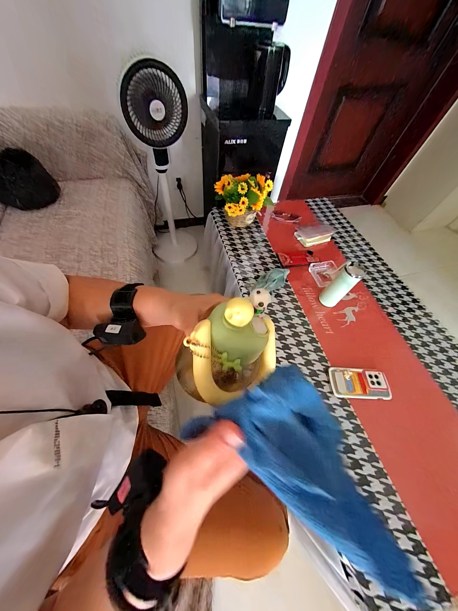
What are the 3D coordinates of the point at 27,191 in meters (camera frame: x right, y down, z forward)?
(-0.818, -0.463, 0.802)

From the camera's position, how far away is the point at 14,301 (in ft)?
0.658

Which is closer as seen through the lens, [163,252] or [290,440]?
[290,440]

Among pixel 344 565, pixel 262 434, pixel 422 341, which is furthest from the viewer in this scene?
pixel 422 341

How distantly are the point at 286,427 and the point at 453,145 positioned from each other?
212.7 cm

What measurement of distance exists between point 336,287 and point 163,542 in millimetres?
638

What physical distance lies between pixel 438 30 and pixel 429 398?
1707 mm

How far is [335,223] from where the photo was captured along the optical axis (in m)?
0.962

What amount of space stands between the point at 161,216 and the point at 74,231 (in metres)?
0.542

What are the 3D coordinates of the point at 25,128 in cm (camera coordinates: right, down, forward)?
(-81.5, -71.2, 79.5)

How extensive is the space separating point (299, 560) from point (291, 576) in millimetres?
71

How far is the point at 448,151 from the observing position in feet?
4.312

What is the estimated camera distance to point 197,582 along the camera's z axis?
1.586 ft

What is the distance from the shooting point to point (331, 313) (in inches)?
27.36

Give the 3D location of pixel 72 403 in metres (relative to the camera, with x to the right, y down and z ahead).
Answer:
(-0.190, 0.120, 0.242)

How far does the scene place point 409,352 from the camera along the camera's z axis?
0.632m

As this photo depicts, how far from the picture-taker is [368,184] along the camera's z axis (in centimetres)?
172.1

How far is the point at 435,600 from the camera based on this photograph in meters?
0.366

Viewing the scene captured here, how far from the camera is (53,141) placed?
834mm

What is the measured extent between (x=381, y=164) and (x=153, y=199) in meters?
1.750

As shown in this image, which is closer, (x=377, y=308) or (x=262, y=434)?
(x=262, y=434)

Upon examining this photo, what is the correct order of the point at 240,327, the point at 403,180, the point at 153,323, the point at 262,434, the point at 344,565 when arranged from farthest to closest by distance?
1. the point at 403,180
2. the point at 344,565
3. the point at 153,323
4. the point at 240,327
5. the point at 262,434

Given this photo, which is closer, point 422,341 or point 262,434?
point 262,434
